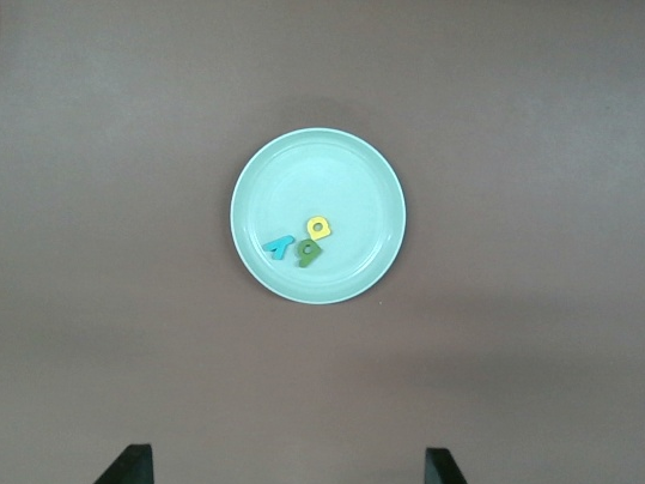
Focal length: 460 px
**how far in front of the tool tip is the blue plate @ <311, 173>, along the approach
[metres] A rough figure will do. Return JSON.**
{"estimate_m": 0.39}

